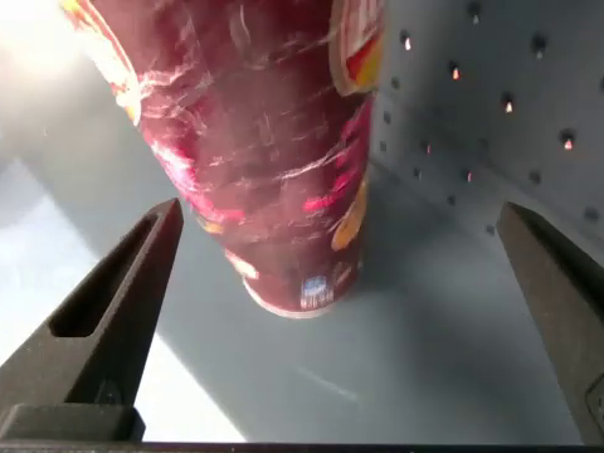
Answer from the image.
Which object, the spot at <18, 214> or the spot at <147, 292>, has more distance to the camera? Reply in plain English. The spot at <18, 214> is further.
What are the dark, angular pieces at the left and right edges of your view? Your gripper's fingers
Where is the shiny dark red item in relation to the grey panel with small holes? Next to it, on the left
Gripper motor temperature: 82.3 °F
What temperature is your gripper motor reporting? My gripper motor is reporting 82.3 °F.
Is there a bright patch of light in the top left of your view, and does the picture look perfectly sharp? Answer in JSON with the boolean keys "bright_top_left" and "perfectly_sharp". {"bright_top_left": true, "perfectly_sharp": false}
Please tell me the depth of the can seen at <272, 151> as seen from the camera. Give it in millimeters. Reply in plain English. Somewhere near 97 millimetres.
